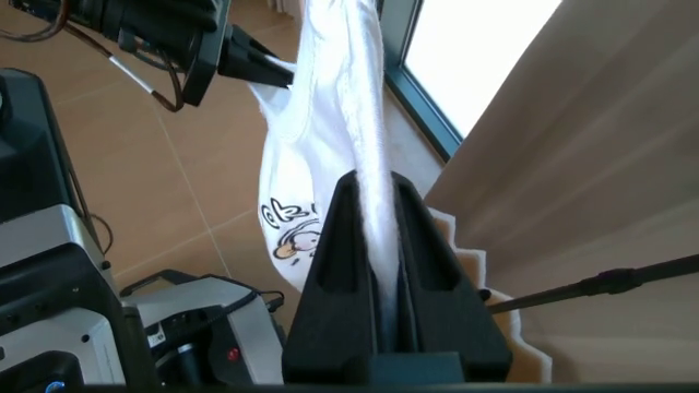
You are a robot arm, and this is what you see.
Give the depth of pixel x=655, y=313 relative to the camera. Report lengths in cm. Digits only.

71.0

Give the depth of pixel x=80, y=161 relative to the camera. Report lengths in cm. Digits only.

134.8

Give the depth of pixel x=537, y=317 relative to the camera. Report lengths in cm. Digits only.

112.0

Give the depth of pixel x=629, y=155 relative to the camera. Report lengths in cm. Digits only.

62.8

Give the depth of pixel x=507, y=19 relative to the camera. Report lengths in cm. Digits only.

107.1

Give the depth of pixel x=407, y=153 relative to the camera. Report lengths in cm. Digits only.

152.7

